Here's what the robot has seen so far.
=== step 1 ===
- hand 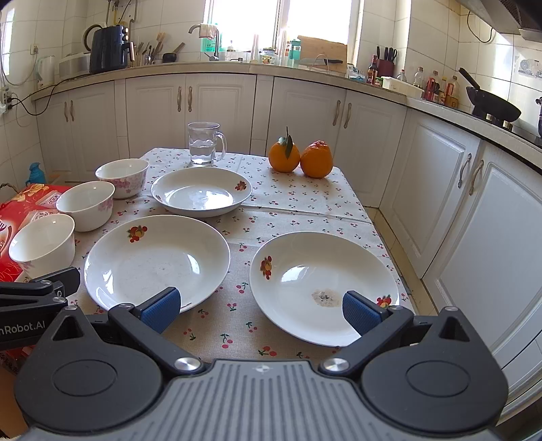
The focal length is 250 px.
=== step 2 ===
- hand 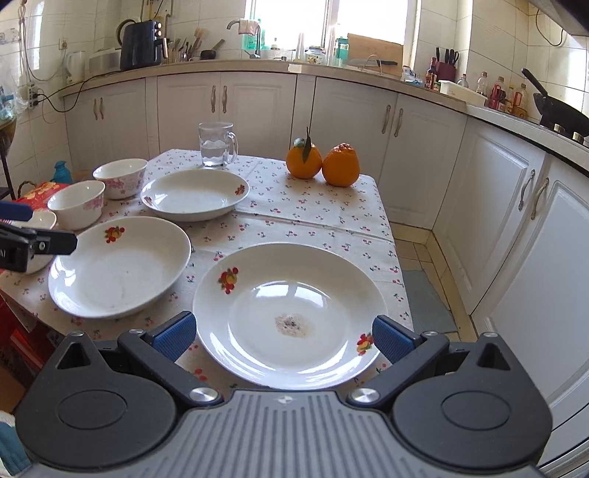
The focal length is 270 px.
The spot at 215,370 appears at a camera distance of 21 centimetres.
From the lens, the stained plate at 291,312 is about 27 centimetres away.
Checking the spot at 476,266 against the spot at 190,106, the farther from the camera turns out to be the spot at 190,106.
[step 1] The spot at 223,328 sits 25 centimetres from the camera.
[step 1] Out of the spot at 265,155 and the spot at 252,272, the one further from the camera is the spot at 265,155.
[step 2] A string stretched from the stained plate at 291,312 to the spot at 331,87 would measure 114 centimetres.
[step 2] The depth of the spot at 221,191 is 47 centimetres.
